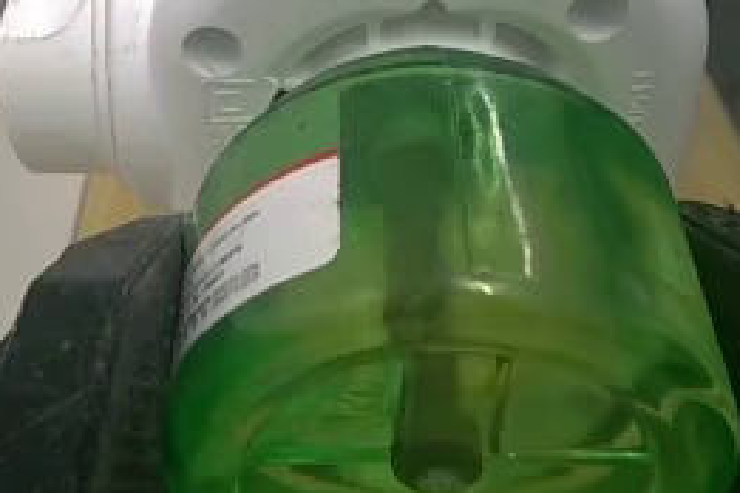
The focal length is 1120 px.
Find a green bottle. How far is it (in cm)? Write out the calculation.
Location: (455, 400)
Opposite edges: (182, 303), (725, 371)
Size in the image = √((725 - 182)² + (371 - 303)²) = 547 px
True size ≈ 3.8 cm
Depth = focal length × true size / size in the image = 1120 × 3.8 / 547 = 7.8 cm
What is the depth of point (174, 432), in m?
0.079
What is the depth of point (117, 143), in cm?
10.7
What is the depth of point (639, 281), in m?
0.074
